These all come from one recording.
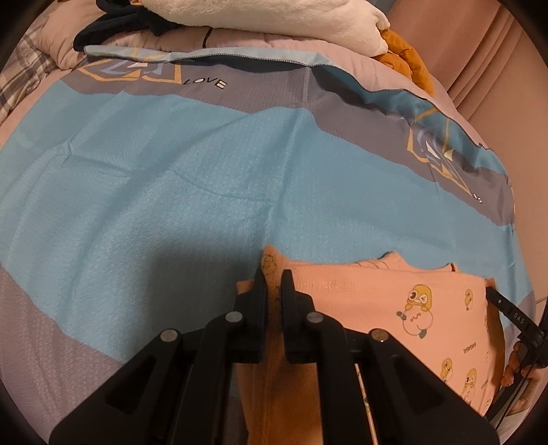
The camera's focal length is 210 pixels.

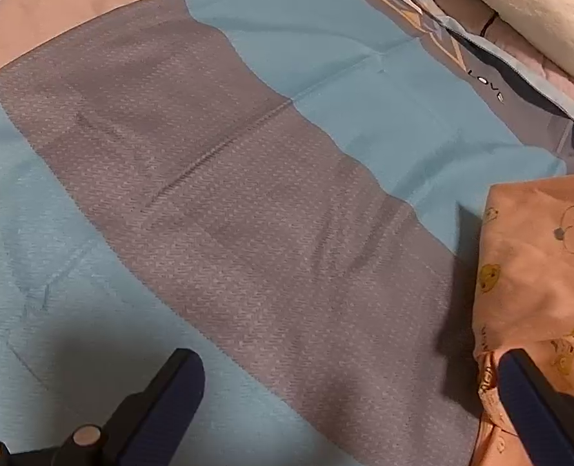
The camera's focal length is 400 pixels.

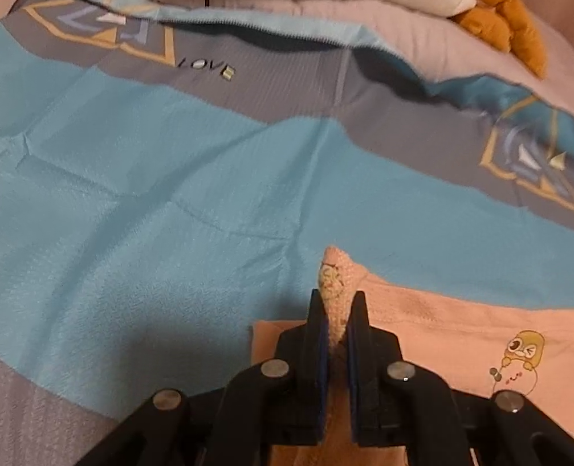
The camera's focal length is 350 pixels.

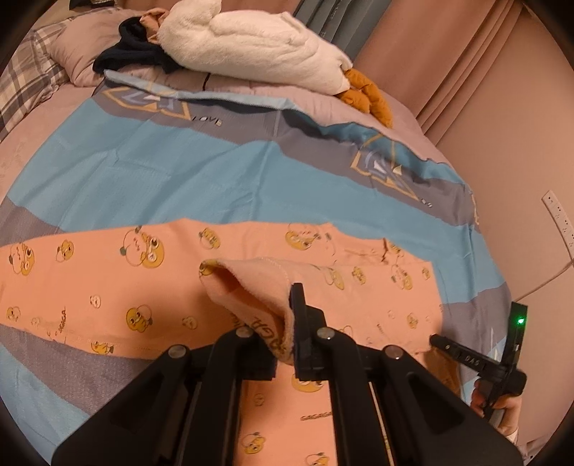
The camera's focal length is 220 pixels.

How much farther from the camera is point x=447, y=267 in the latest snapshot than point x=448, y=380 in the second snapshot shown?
0.174 m.

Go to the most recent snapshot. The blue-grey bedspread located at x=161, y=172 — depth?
0.249 m.

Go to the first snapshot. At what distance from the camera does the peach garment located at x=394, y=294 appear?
0.133 m.

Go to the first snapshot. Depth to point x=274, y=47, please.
0.249 m.

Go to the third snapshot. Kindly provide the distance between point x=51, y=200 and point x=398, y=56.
0.350 m.

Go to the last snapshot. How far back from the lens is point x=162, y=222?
0.210 m.

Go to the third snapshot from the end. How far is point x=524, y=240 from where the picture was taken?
0.218 m.

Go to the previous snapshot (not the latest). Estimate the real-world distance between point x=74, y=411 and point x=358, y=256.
0.200 m.

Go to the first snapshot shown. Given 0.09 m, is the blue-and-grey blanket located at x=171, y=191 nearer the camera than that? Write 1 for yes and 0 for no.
0

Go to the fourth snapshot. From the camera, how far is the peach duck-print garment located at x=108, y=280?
0.151 m.

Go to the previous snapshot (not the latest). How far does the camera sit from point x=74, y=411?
0.137 m.

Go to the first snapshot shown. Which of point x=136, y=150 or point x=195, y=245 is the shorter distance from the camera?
Point x=195, y=245.

